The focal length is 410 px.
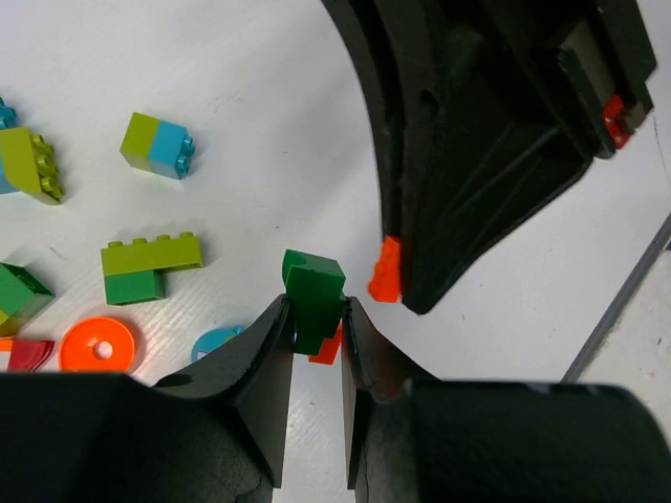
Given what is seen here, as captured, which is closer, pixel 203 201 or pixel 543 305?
pixel 203 201

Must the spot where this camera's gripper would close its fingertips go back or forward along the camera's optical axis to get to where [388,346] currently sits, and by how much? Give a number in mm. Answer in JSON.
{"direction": "back", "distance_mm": 52}

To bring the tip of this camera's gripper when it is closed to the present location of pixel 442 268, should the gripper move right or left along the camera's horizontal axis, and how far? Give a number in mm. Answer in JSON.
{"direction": "right", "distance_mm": 45}

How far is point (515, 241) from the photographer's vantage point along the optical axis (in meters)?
0.381

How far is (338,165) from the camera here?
35.3cm

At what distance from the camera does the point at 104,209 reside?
12.07 inches

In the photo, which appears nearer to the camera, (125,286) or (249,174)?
(125,286)

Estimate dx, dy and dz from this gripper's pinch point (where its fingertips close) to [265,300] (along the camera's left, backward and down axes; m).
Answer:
(0.048, -0.174, 0.019)

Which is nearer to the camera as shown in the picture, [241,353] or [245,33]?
[241,353]

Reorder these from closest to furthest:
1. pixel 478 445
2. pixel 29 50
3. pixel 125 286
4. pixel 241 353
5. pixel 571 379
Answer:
pixel 478 445 < pixel 241 353 < pixel 125 286 < pixel 29 50 < pixel 571 379

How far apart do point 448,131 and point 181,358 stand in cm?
26.3

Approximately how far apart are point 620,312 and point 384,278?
0.361 meters

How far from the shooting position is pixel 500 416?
32mm

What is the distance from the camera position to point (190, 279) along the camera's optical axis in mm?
313

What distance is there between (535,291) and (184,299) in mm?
308

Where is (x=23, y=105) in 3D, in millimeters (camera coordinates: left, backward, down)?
(233, -304, -112)

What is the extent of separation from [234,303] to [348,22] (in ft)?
0.787

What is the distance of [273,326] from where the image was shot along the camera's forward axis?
11.0 cm

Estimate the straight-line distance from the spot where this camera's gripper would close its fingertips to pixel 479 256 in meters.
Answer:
0.062

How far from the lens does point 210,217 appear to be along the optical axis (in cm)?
32.3

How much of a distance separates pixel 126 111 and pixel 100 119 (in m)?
0.020

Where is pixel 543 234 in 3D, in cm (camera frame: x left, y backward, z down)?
(-20.0, -38.9, -1.9)

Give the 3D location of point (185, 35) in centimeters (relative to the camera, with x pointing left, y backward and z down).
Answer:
(12.5, -33.9, -18.3)

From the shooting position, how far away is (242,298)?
0.320m

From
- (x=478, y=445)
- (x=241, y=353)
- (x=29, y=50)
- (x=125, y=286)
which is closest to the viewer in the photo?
(x=478, y=445)

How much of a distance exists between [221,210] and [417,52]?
25.1 cm

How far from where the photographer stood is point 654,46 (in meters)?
0.457
